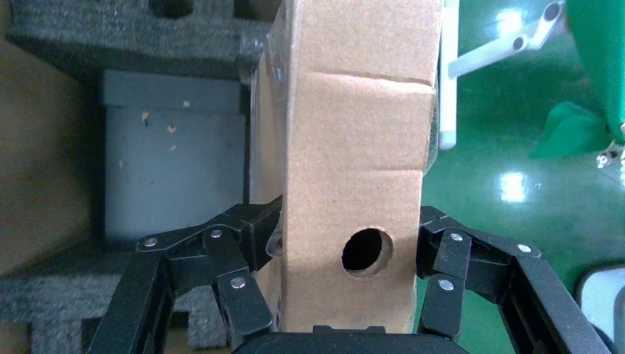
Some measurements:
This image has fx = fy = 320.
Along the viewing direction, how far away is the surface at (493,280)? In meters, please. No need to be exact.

0.11 m

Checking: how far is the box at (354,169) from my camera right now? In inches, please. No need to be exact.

4 in

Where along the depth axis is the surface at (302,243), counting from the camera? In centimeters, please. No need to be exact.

11 cm

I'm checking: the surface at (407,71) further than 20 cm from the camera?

no

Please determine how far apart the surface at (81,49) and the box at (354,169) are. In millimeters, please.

331 mm

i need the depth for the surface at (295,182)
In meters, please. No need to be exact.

0.11 m

